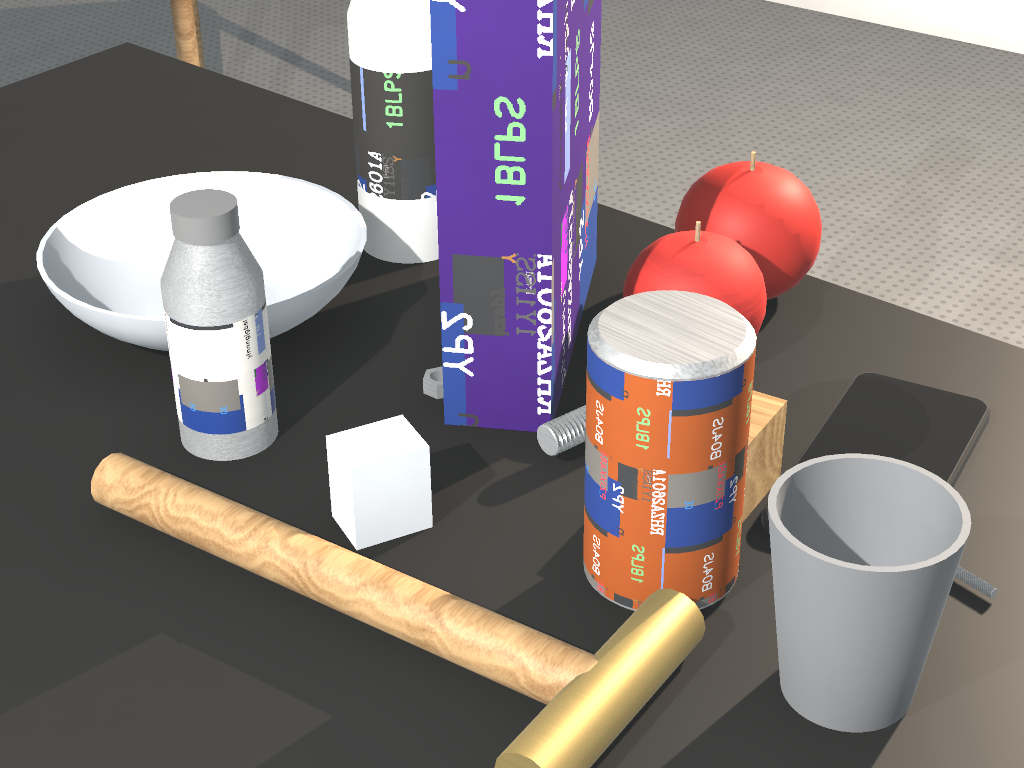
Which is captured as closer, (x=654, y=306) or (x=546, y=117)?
(x=654, y=306)

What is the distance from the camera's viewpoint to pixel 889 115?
9.211 feet

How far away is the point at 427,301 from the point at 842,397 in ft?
0.78

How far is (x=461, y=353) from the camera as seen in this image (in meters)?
0.80

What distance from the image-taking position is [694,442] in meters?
0.65

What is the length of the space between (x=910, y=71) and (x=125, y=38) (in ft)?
4.68

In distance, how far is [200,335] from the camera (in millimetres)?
766

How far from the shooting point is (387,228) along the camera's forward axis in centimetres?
96.1

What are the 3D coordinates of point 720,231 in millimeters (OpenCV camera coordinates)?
(109, -80, 886)

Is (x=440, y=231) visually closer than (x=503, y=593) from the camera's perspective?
No

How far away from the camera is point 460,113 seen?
73.8cm

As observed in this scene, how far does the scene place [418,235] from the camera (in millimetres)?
961

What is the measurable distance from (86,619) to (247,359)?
14.3 centimetres

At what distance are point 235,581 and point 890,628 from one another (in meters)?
0.28

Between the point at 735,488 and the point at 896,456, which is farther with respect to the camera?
the point at 896,456

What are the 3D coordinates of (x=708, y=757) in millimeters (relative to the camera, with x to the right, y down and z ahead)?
(73, 140, 633)

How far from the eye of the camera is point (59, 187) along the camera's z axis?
1.06 meters
